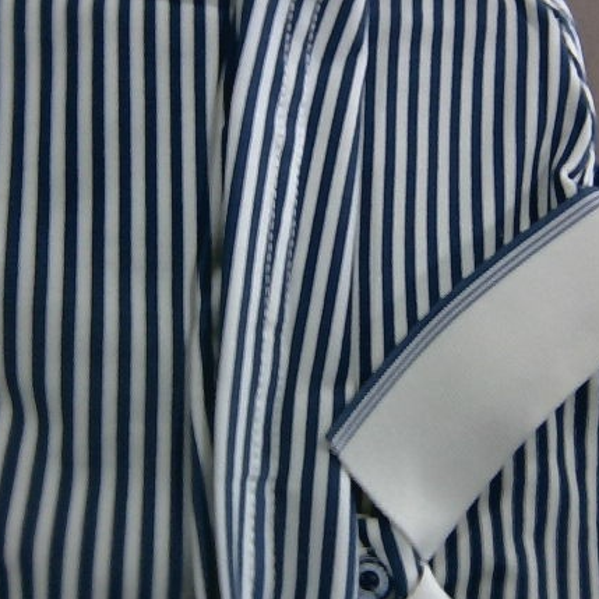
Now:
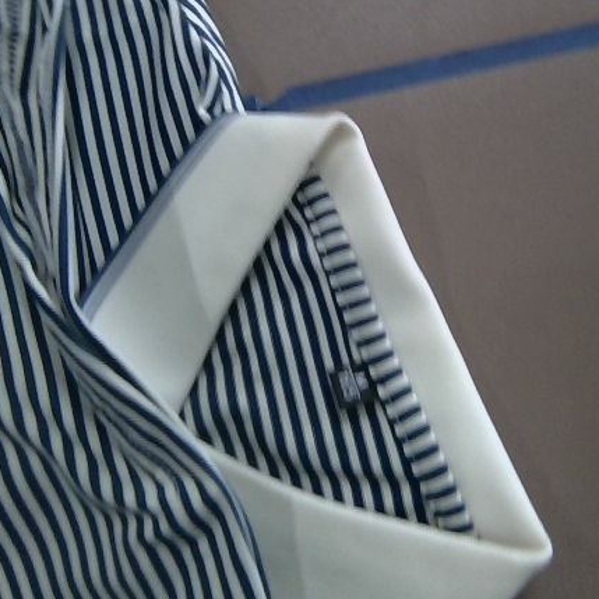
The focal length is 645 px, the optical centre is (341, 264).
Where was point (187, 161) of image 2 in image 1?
[539, 235]
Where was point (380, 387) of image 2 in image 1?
out of view
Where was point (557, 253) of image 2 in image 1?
out of view
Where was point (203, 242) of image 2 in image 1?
[527, 347]
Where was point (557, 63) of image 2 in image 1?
out of view
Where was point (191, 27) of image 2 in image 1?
[572, 62]
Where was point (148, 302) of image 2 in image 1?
[440, 404]
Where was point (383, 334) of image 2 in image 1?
out of view
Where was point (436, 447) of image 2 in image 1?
out of view
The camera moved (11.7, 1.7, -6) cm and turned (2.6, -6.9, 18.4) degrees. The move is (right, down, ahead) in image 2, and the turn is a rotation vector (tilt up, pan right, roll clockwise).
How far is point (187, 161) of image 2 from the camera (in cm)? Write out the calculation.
Same point in image 1: (539, 235)
Lens distortion: small
Corrected for the turn = (539, 235) rotated by (-2.6, 6.9, -18.4) degrees = (610, 187)
Disparity in x = 610 - 187 = 423 px
Pixels from centre = 610 - 341 = 269 px
Depth = (focal length * move right - pixels from centre * move ahead) / disparity = (645 * 11.7 - 269 * (-6)) / 423 = (7546.5 - (-1614)) / 423 = 9160.5 / 423 = 21.7 cm
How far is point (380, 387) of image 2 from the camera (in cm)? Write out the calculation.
Same point in image 1: out of view, so can't triangulate
Depth ~ 21.0 cm
